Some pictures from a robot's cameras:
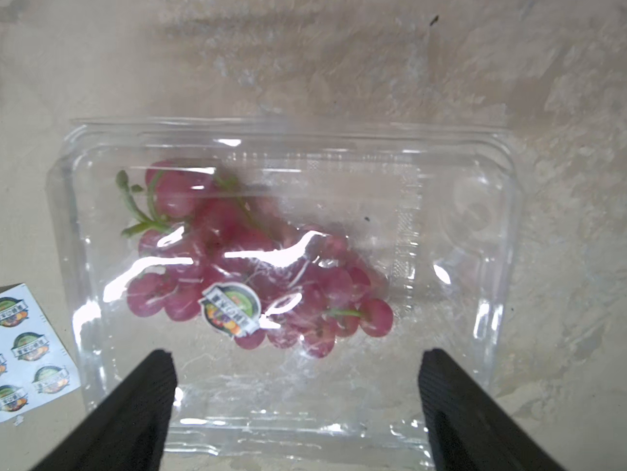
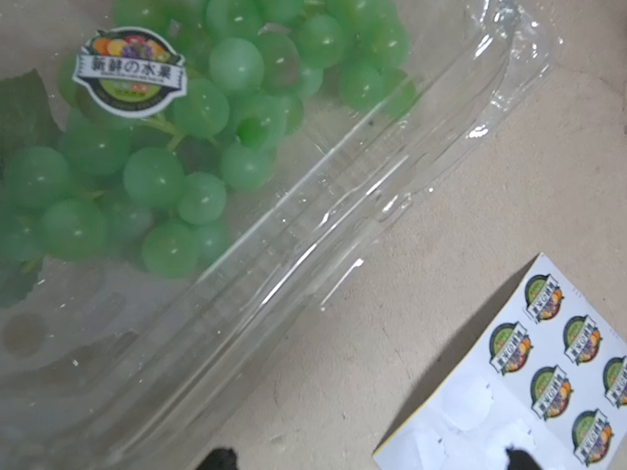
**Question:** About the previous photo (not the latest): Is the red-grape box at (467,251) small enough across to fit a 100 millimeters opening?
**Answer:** no

